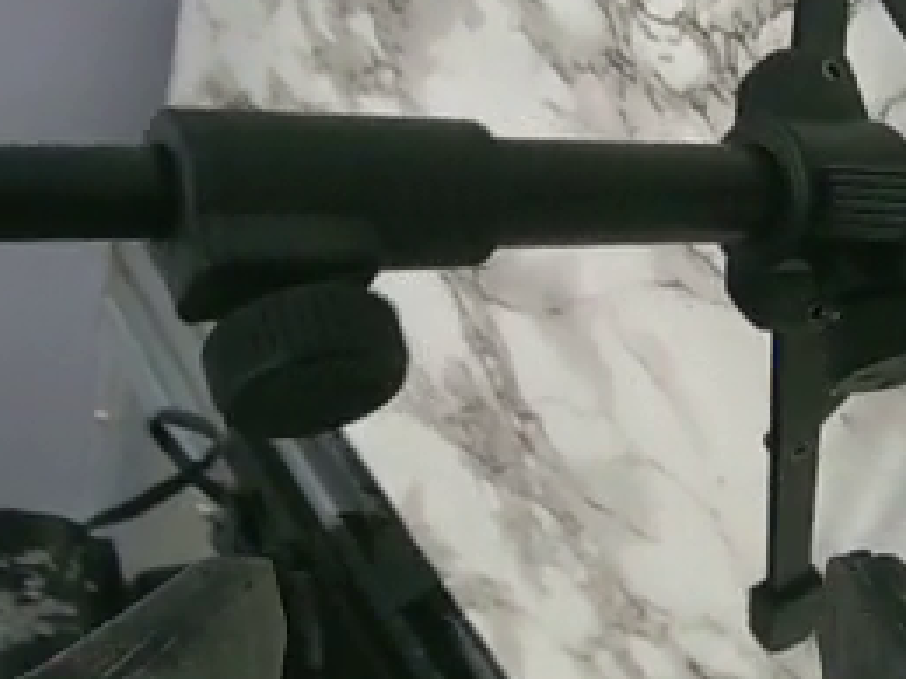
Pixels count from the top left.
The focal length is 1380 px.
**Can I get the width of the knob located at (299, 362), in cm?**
approximately 2.1 cm

